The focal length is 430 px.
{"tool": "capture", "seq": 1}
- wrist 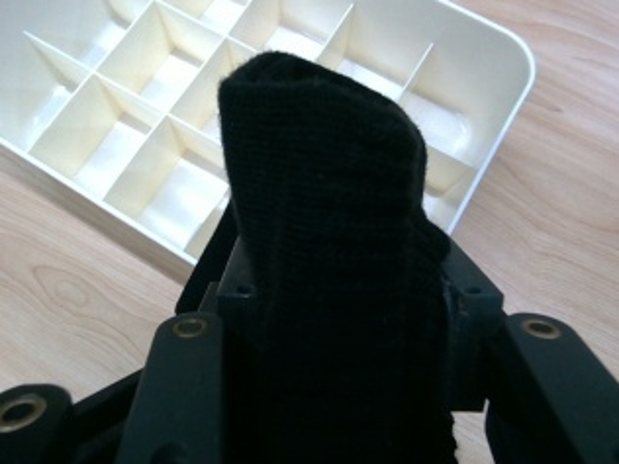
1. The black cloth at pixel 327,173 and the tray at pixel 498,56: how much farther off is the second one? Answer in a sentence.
That's about 7.4 inches.
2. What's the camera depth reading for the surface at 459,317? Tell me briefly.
2.8 inches or so.
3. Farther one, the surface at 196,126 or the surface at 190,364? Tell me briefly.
The surface at 196,126, by depth.
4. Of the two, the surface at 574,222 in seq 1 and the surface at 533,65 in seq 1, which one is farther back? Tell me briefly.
Farther: the surface at 574,222 in seq 1
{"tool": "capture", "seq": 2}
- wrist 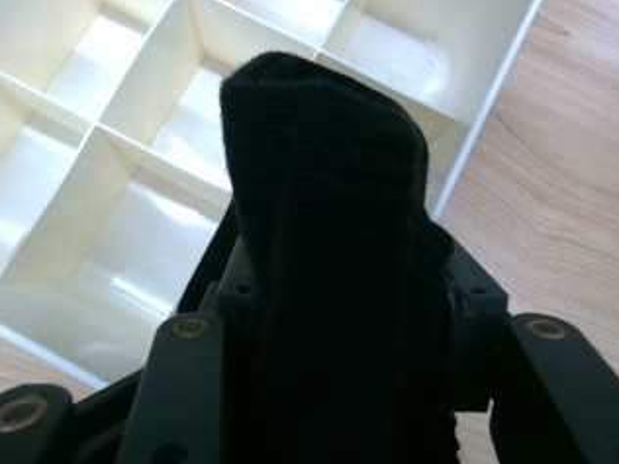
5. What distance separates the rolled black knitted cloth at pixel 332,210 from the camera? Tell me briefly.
Depth: 2.2 inches.
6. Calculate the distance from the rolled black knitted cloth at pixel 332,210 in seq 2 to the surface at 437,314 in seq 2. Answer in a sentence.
I'd say 1.2 inches.
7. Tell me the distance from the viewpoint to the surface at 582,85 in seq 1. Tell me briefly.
Roughly 12.2 inches from the viewpoint.
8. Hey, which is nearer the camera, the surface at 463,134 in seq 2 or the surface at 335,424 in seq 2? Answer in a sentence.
I'd say the surface at 335,424 in seq 2.
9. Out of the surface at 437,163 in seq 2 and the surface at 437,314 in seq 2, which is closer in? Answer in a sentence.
The surface at 437,314 in seq 2 is closer to the camera.
